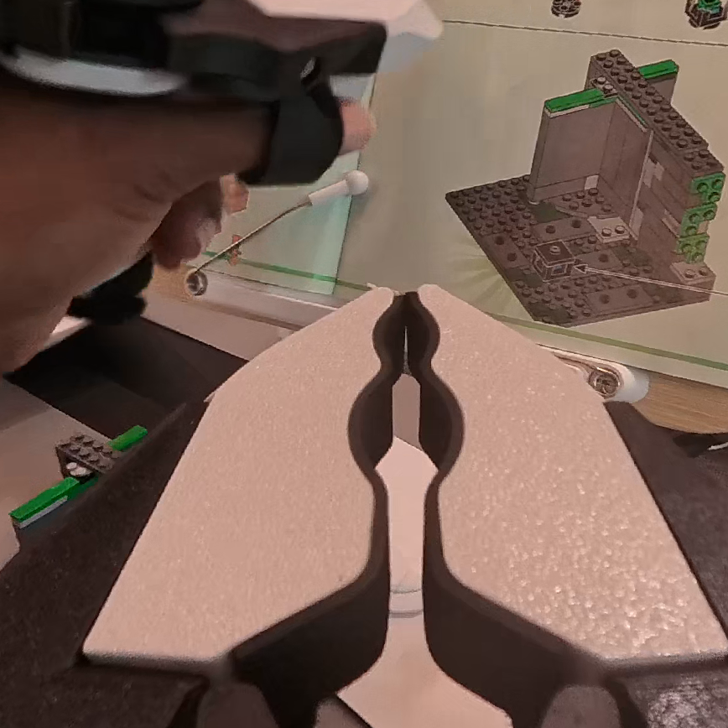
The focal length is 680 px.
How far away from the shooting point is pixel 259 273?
1.005 ft

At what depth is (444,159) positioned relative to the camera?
0.28 m

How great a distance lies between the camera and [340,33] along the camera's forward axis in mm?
170

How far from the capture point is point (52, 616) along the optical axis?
71 millimetres

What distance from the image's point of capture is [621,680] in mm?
62

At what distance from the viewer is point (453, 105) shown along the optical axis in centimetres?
27.4

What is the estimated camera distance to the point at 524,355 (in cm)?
10.5
